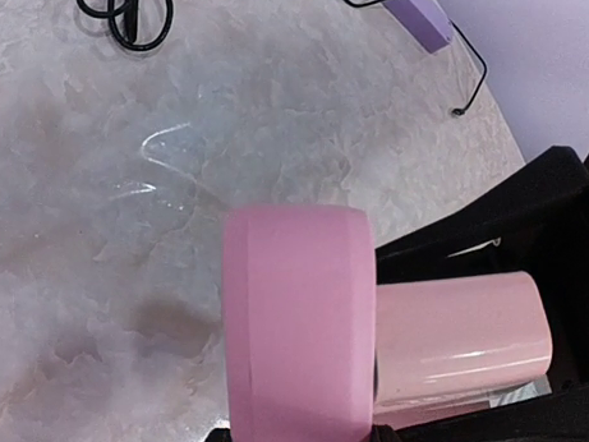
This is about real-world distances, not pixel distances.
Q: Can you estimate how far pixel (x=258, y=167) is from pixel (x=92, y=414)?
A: 0.186 m.
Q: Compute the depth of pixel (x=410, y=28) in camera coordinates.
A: 0.483 m.
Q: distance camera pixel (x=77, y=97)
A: 0.232 m.
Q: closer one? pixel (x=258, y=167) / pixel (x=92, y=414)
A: Pixel (x=92, y=414).
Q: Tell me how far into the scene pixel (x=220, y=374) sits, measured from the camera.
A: 0.248 m.
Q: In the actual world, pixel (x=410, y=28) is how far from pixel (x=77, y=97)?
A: 0.392 m.
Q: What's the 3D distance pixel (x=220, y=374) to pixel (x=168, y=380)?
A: 0.033 m.
